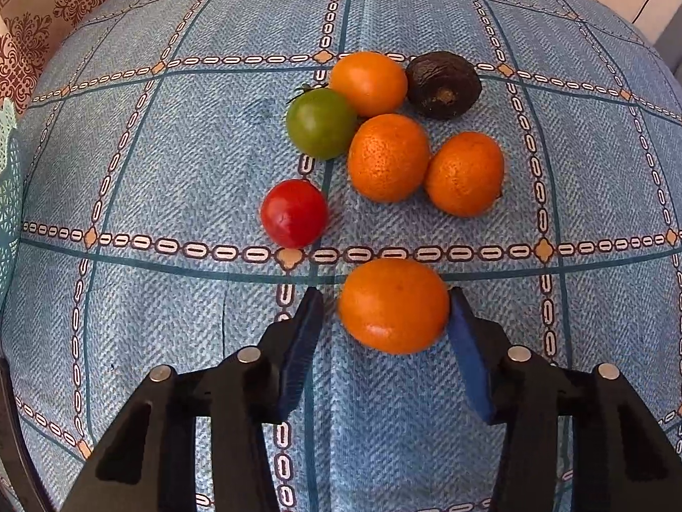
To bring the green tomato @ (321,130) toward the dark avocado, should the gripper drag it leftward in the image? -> no
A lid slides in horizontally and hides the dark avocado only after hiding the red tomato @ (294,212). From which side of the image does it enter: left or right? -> left
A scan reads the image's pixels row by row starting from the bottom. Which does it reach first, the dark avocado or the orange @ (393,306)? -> the orange
